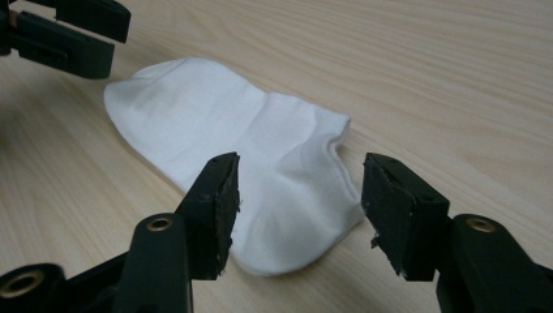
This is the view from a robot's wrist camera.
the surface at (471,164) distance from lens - 15 cm
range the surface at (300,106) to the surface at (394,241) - 10 cm
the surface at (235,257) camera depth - 14 cm
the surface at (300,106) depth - 16 cm
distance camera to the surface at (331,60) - 21 cm
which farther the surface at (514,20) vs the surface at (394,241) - the surface at (514,20)
